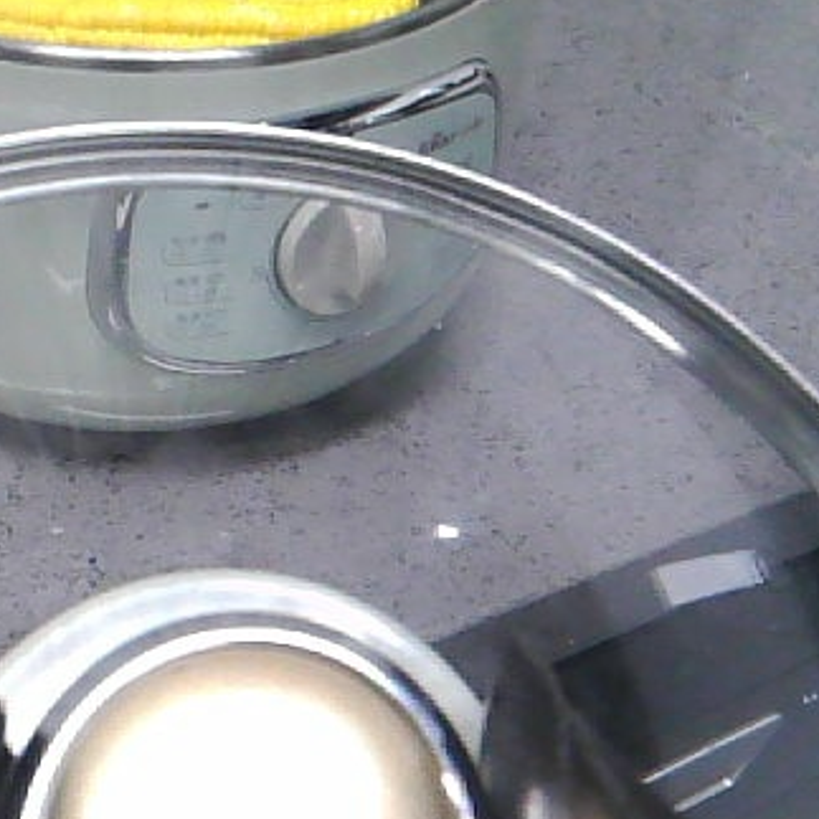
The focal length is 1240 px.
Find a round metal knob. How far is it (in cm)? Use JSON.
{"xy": [333, 247], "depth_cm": 31.5}
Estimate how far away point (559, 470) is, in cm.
39.1
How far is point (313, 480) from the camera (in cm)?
38.2
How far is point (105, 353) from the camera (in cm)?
33.6
